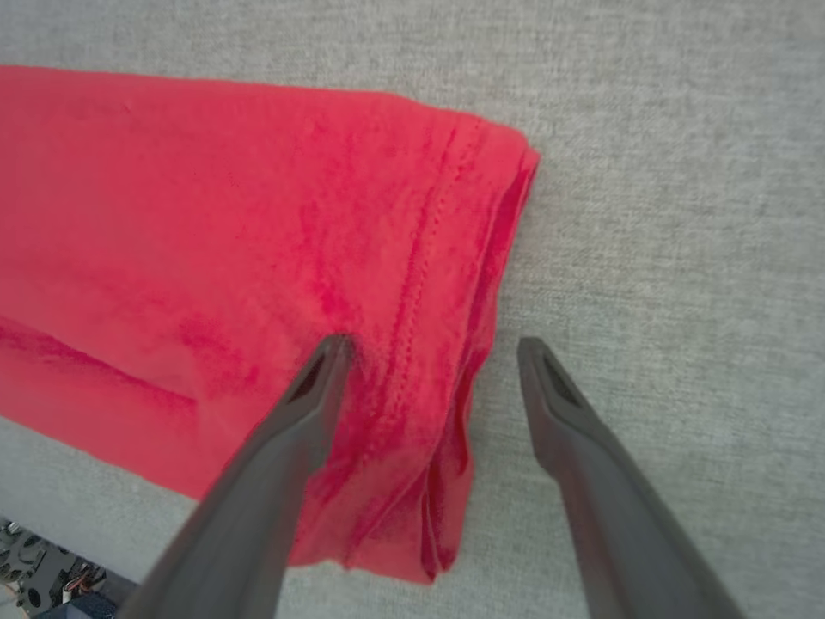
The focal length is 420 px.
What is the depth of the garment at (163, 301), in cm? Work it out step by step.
True size ≈ 13.9 cm
Opposite edges: (129, 469), (209, 81)
Size in the image = √((209 - 129)² + (469 - 81)²) = 396 px
Depth = focal length × true size / size in the image = 420 × 13.9 / 396 = 14.7 cm
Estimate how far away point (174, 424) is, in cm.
14.4
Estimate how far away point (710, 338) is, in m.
0.100
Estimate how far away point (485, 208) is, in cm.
9.7
